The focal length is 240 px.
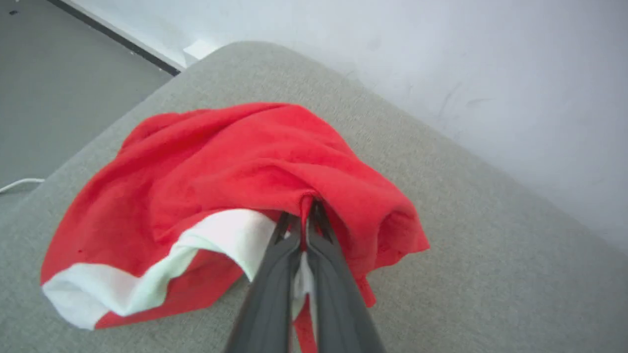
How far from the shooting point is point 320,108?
0.988 feet

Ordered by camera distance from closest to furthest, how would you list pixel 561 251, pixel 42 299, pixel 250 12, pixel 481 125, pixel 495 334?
1. pixel 42 299
2. pixel 495 334
3. pixel 561 251
4. pixel 481 125
5. pixel 250 12

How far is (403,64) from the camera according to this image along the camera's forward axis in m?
0.364

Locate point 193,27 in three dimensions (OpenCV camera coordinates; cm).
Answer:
(-28.2, -34.8, 55.1)

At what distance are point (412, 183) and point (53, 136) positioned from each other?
0.868 metres

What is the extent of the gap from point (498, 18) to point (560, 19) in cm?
5.9

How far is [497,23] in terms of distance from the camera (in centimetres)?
27.1

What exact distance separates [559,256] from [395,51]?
334 mm

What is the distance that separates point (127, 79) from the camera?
0.748 metres

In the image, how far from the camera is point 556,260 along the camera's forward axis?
10.61 inches

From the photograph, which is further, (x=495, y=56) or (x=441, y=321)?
(x=495, y=56)

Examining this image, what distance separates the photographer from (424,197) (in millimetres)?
267

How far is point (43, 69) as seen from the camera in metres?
0.696

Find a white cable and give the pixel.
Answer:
(16,184)

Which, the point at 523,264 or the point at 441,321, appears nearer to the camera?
the point at 441,321

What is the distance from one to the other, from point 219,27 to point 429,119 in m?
0.464

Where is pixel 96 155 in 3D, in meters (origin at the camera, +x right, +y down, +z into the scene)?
(-0.201, -0.019, 0.218)

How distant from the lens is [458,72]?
332 millimetres

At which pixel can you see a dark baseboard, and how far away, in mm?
[116, 35], 790 mm
